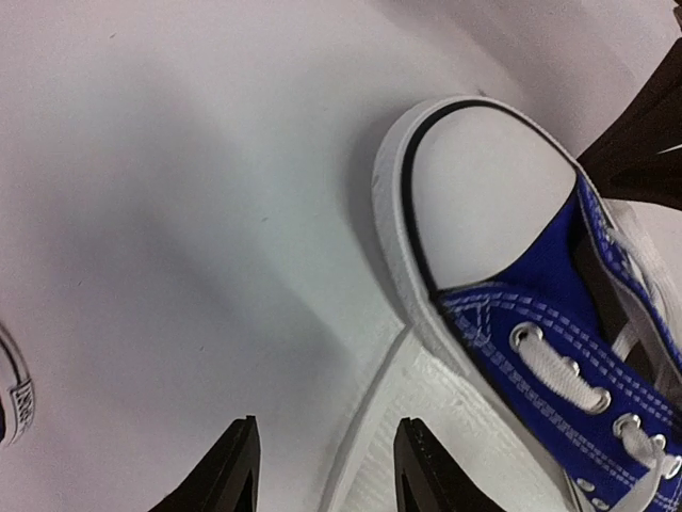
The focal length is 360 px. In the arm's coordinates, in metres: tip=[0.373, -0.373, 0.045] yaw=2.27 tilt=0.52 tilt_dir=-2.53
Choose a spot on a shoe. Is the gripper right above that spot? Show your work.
Shoe: at (534, 283)
Where the gripper would land: (327, 388)
Gap right in the image: about 0.059 m
Gap up in the image: about 0.042 m
Image right, in the arm's axes = (cos(yaw), sin(yaw)) = (cos(2.27), sin(2.27)) = (-0.644, 0.765)
Image up, in the arm's axes = (-sin(yaw), cos(yaw)) = (-0.765, -0.644)
Move = gap right * image right + gap up * image up = 0.059 * (-0.644, 0.765) + 0.042 * (-0.765, -0.644) = (-0.070, 0.018) m
Goal = tip + move = (0.373, -0.373) + (-0.070, 0.018) = (0.303, -0.355) m
Length of the move = sqrt((-0.070)^2 + 0.018^2) = 0.072 m
Lined up (within 0.02 m)? 0.072 >= 0.02, so no
